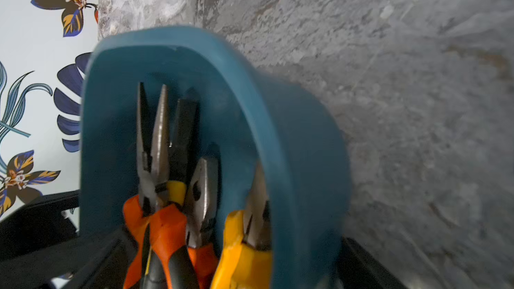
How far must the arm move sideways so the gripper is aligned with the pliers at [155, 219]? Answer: It comes to 4.6 centimeters left.
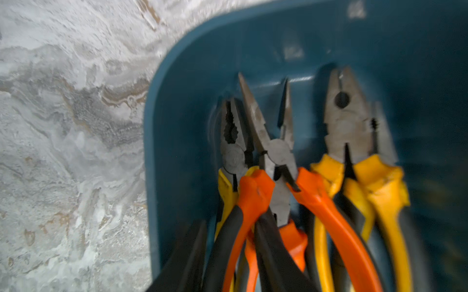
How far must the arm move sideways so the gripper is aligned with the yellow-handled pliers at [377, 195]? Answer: It comes to 8.8 centimeters right.
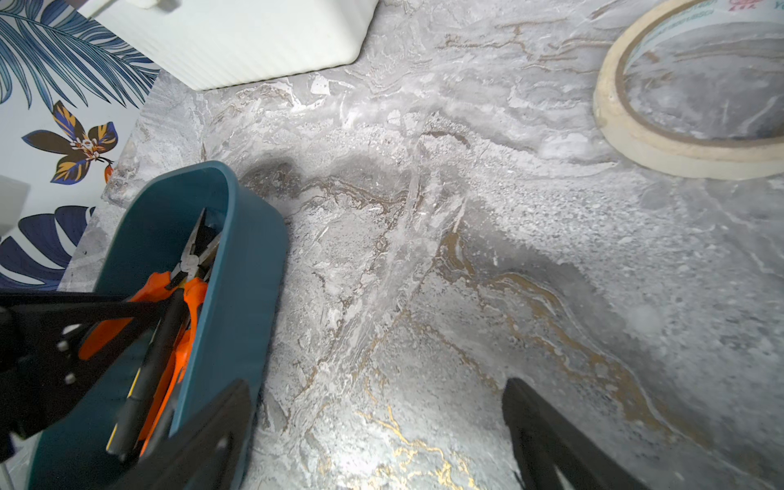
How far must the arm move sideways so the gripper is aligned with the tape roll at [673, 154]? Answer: It comes to 13.4 centimeters right.
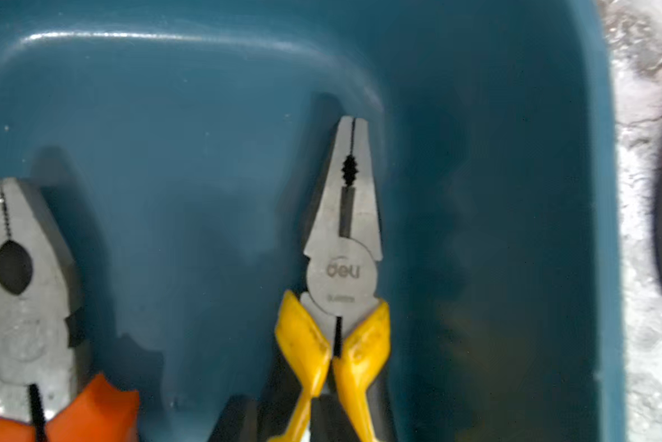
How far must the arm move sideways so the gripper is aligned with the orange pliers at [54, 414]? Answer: It comes to 6.1 centimeters left.
